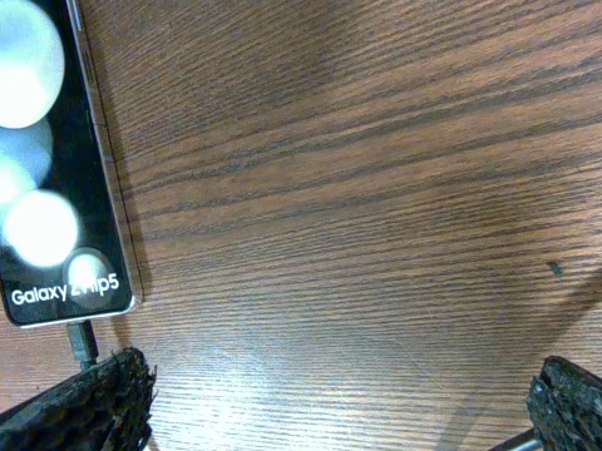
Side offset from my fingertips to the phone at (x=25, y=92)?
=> 0.148 m to the left to line up with the phone at (x=25, y=92).
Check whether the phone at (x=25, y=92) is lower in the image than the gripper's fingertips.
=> No.
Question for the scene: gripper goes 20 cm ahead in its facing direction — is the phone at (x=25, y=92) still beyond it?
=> no
